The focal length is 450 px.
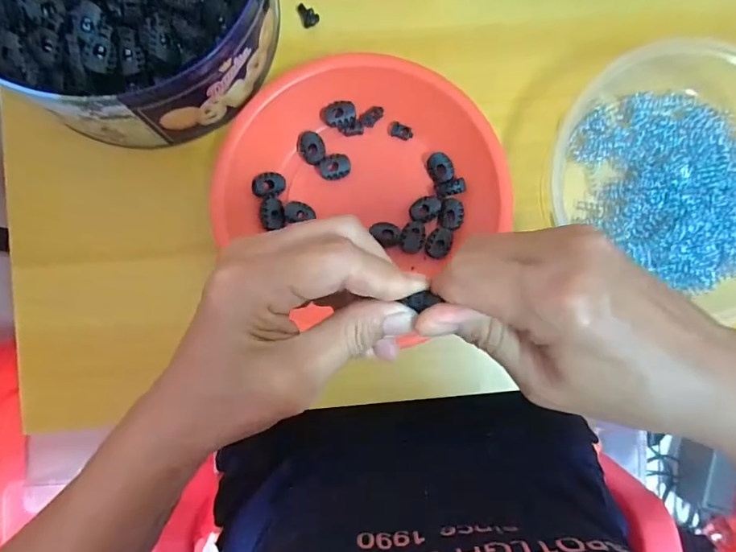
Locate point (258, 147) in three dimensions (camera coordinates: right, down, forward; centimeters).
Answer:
(-7.5, -8.8, 30.8)

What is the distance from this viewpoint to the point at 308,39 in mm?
329

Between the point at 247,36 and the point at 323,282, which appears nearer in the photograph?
the point at 323,282

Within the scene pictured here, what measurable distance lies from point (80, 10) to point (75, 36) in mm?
15

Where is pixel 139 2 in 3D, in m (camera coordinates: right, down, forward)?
(-0.134, -0.160, 0.264)

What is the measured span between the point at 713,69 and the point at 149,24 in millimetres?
387

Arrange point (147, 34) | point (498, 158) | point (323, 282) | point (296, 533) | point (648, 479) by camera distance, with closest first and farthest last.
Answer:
point (323, 282) < point (147, 34) < point (498, 158) < point (296, 533) < point (648, 479)

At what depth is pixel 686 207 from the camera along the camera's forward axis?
1.054ft

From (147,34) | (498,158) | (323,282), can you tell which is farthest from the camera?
(498,158)

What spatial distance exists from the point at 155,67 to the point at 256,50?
0.207 ft

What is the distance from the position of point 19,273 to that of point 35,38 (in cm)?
15.5

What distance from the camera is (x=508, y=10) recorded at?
0.34m

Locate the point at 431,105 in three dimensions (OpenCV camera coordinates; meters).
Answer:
(0.044, -0.119, 0.315)

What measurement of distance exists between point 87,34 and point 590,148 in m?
0.34

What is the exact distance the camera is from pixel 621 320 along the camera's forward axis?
6.45 inches

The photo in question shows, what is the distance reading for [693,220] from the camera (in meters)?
0.32

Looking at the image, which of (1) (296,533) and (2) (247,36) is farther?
(1) (296,533)

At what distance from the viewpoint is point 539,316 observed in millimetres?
166

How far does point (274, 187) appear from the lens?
12.40 inches

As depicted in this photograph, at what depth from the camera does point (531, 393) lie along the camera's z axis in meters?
0.19

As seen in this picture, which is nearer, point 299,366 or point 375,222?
point 299,366

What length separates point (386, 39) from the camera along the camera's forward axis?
1.101ft

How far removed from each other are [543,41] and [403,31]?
0.10 meters
